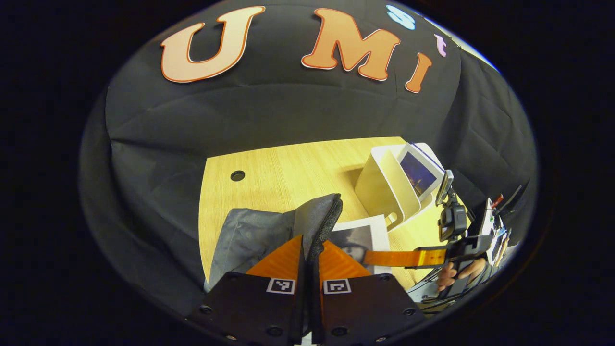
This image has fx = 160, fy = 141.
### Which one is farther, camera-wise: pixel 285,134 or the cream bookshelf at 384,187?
pixel 285,134

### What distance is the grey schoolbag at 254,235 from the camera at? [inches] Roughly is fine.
14

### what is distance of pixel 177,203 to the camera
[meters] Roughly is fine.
0.57

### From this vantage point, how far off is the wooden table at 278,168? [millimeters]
600

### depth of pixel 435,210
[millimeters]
503

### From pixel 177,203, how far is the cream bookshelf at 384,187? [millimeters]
910

